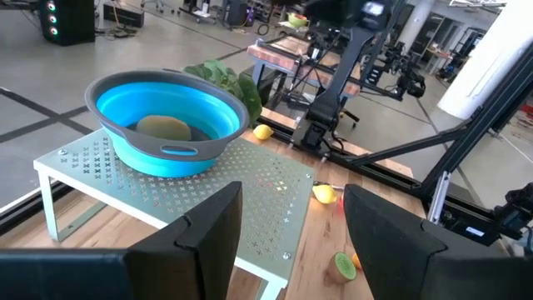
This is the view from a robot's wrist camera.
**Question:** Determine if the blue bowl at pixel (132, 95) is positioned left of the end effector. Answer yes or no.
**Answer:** yes

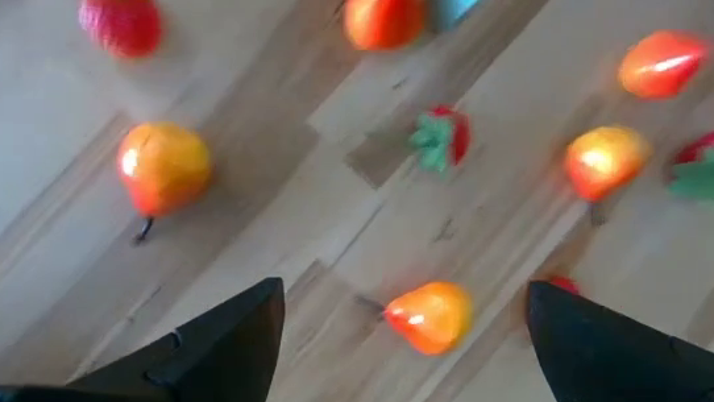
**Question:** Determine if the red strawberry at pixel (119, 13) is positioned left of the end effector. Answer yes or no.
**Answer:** yes

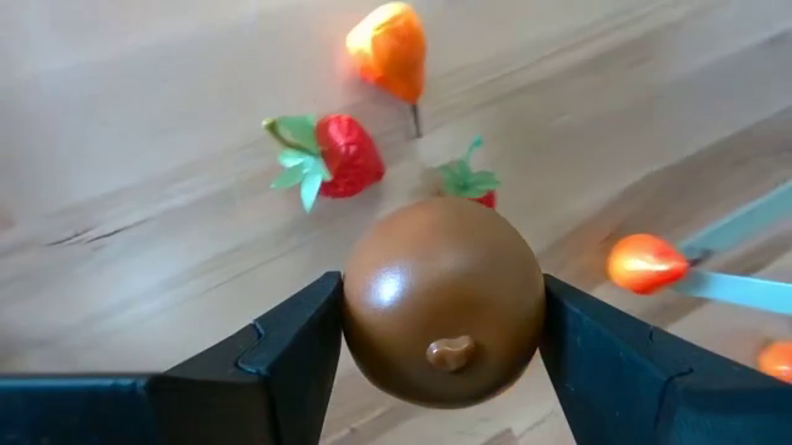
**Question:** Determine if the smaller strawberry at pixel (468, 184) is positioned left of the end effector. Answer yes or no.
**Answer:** no

